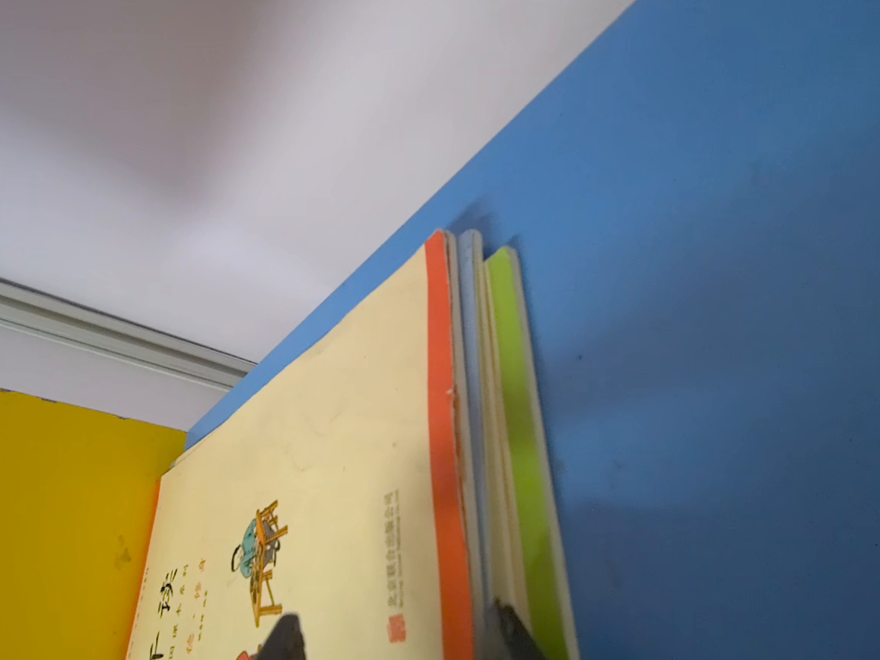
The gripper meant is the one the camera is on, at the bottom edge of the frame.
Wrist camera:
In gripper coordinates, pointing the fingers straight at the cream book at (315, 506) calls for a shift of 0.025m left and 0.024m down.
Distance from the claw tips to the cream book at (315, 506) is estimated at 0.070m.
